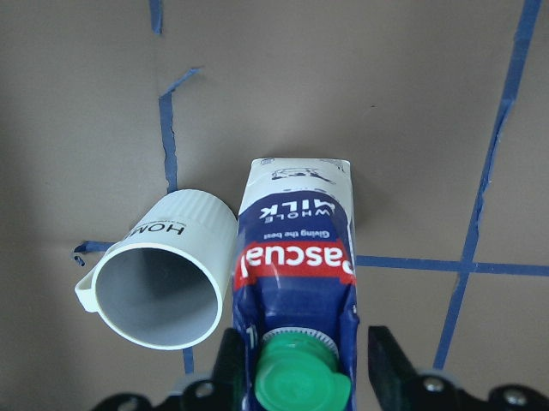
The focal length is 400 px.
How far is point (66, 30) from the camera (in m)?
0.278
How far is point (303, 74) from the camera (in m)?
0.278
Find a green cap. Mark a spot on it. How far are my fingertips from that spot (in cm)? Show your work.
Where the fingertips would meet: pixel (305, 348), depth ≈ 16.0 cm
Green cap: pixel (298, 378), depth ≈ 13.4 cm
Ahead = object depth - fingertip depth = 13.4 - 16.0 = -2.6 cm
Right of the fingertips ≈ -0.4 cm
Down from the fingertips ≈ 0.1 cm
Distance = sqrt(ahead^2 + right^2 + down^2) = sqrt((-2.6)^2 + (-0.4)^2 + 0.1^2) = 2.6 cm
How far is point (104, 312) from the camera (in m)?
0.256
